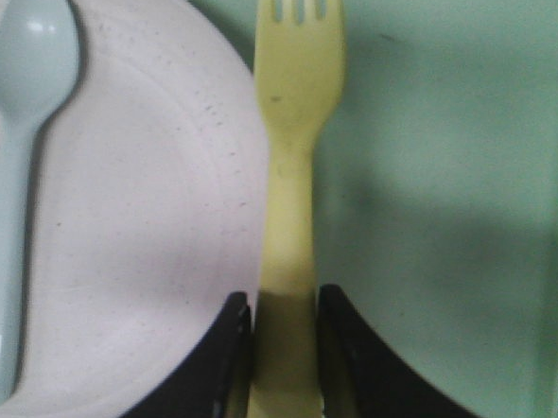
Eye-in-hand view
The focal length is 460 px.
[request] Range to the point at (68, 91)?
[reply] 181 mm
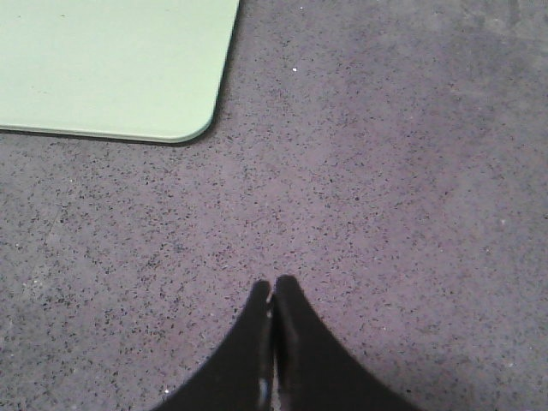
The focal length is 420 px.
[request] Range to the point at (380, 82)?
[reply] 424 mm
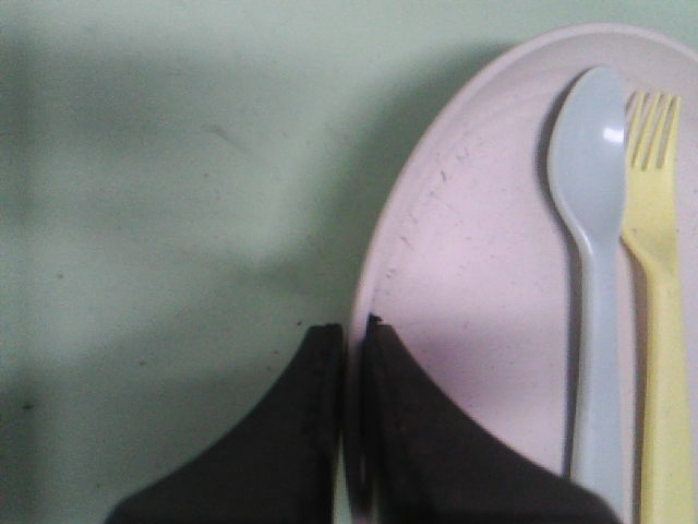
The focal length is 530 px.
[request] Range to the point at (395, 189)?
[reply] 131 mm
